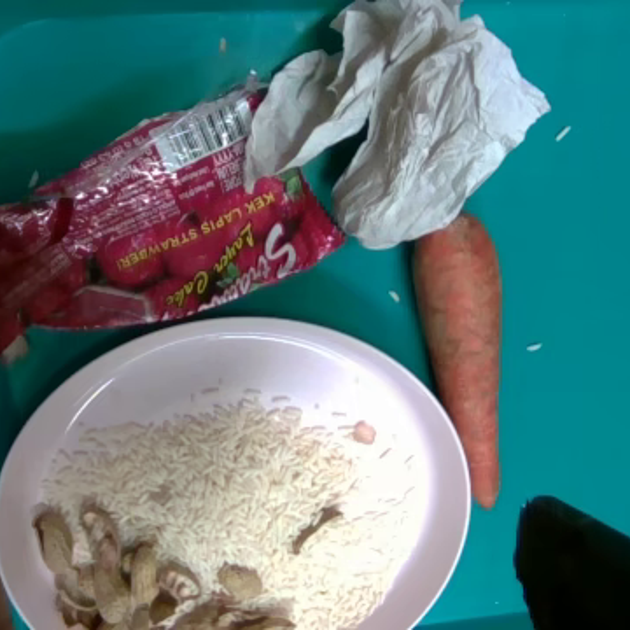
<question>If the gripper ignored the item closer to the image's bottom edge, which of the carrot or the white tissue would it pick?</question>
<answer>the white tissue</answer>
<question>Horizontally speaking, is the red wrapper between the carrot and the right edge of the image?</question>
<answer>no</answer>
<question>Told to pick the object farther left in the photo, which should the robot choose: the red wrapper or the white tissue?</question>
<answer>the red wrapper</answer>
